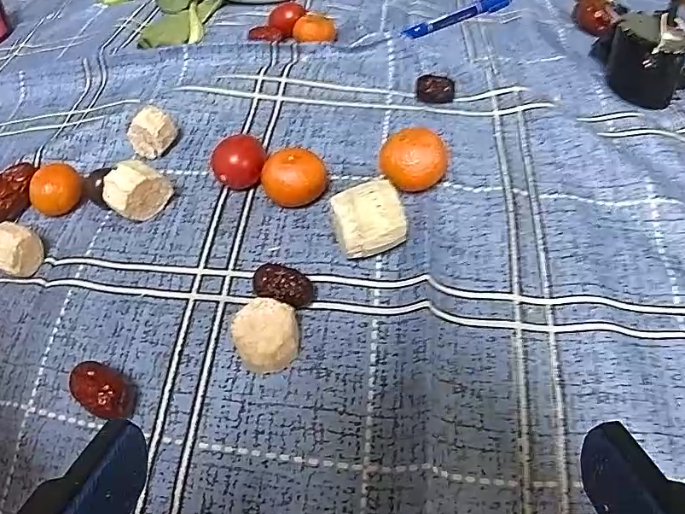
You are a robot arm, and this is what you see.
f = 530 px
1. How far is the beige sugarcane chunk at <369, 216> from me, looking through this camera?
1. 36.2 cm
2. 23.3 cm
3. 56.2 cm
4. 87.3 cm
2.
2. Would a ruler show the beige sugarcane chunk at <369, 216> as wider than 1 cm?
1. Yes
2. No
1.
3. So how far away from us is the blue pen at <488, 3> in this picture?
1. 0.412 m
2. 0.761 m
1.
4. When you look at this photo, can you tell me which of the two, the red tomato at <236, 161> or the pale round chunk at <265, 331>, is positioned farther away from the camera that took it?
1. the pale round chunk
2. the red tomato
2.
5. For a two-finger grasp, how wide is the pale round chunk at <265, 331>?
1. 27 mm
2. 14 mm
1.
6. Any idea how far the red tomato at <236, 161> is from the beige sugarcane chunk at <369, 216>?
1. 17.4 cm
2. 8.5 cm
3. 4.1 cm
2.
